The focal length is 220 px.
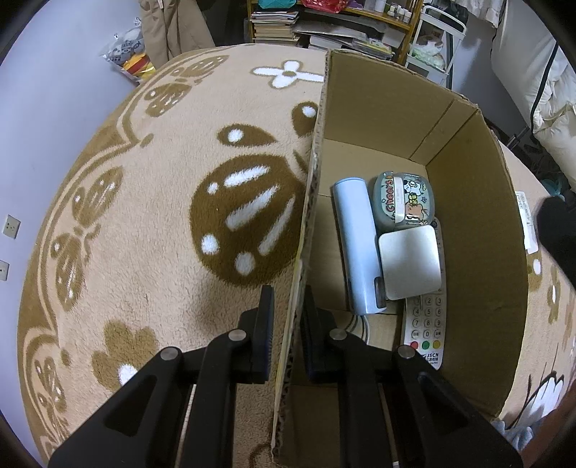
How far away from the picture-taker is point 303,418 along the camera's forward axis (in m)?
0.140

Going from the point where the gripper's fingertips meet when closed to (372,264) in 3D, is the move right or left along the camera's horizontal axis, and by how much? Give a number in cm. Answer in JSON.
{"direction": "right", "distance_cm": 6.6}

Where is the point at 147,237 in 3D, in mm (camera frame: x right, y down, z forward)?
(-132, 2, 185)

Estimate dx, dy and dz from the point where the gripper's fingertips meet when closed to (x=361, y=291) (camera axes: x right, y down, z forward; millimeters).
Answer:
(57, 6, 22)

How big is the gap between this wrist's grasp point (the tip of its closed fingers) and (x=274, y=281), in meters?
0.044

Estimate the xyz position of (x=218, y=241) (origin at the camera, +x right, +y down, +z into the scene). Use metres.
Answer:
(-0.056, 0.005, 0.183)

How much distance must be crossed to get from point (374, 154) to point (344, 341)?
200mm

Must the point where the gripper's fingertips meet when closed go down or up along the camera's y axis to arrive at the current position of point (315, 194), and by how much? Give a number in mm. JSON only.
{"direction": "up", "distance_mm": 50}

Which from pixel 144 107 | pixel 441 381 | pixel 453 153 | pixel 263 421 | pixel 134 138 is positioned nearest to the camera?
pixel 441 381

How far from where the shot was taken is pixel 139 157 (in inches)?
8.64

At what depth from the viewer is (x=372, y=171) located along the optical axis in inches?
8.11

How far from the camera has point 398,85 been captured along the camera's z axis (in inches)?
5.12

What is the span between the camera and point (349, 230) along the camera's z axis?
0.166 meters

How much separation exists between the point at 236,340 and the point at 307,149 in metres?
0.192

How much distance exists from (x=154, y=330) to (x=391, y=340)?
0.205 metres

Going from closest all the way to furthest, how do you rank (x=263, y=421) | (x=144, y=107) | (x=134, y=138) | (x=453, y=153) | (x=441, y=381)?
(x=441, y=381) < (x=263, y=421) < (x=453, y=153) < (x=134, y=138) < (x=144, y=107)

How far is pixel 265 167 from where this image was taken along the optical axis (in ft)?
0.673

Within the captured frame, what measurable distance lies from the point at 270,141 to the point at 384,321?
203mm

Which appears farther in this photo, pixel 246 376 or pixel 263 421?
pixel 263 421

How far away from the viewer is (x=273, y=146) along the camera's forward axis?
8.43 inches

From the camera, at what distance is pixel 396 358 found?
63 millimetres

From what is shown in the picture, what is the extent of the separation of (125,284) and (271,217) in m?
0.157

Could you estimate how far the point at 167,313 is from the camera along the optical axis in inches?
6.47

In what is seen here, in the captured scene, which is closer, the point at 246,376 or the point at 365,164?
the point at 246,376

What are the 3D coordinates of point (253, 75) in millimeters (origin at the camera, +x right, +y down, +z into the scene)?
(-47, -239, 267)

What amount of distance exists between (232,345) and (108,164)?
306mm

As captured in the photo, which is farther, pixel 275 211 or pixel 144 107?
pixel 144 107
